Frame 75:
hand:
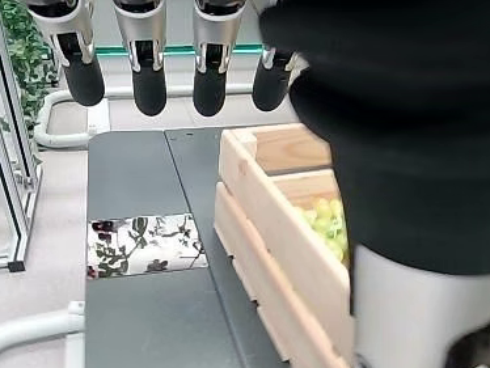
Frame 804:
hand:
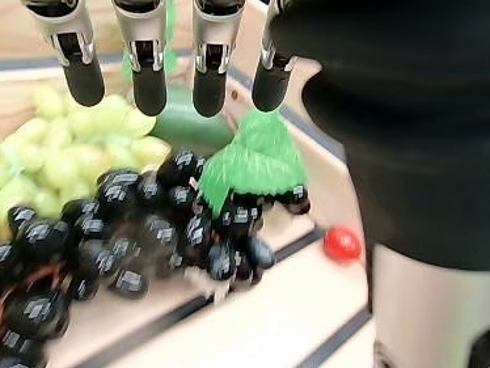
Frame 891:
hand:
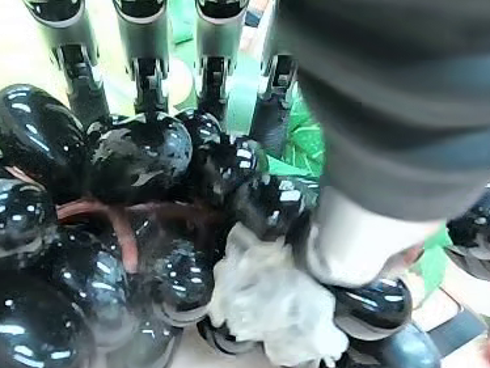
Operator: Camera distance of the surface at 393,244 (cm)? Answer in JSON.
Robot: {"estimate_cm": 8.4}
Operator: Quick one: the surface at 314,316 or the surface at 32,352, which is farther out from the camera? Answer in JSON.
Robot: {"estimate": "surface at 314,316"}
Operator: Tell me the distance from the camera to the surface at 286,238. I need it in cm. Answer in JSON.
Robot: {"estimate_cm": 9.8}
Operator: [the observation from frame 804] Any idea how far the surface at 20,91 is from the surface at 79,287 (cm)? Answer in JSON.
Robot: {"estimate_cm": 18.3}
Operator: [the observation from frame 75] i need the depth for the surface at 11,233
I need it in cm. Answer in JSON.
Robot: {"estimate_cm": 157.7}
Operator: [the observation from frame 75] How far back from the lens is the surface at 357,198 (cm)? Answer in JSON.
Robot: {"estimate_cm": 7.0}
